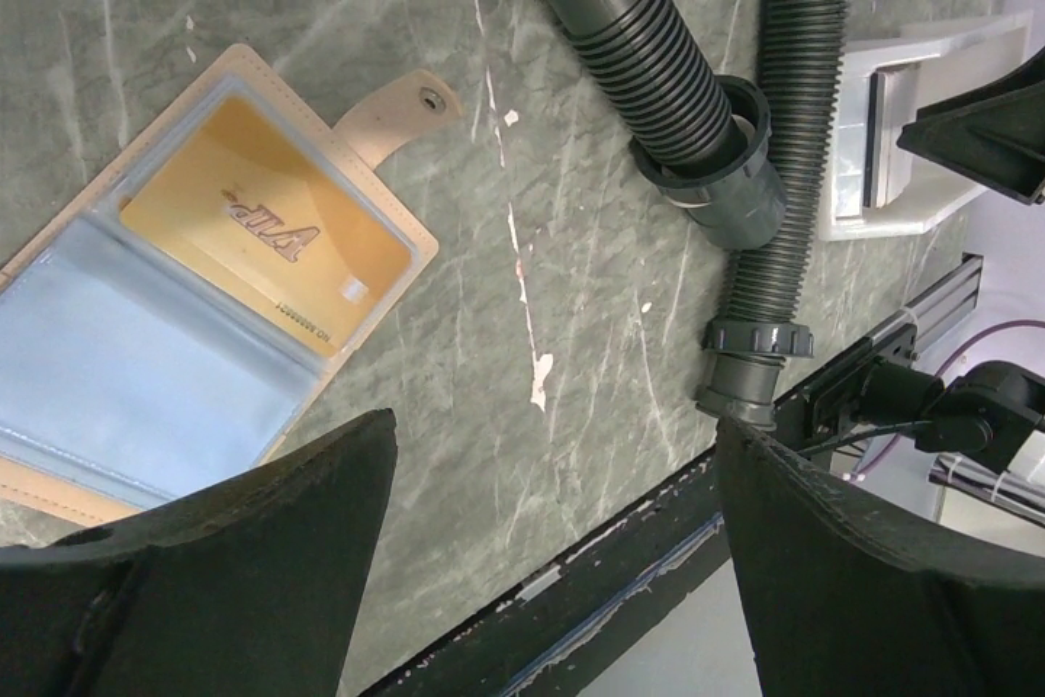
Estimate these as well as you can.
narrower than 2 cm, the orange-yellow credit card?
No
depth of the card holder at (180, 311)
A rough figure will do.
21 cm
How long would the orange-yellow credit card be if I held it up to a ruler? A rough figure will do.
9 cm
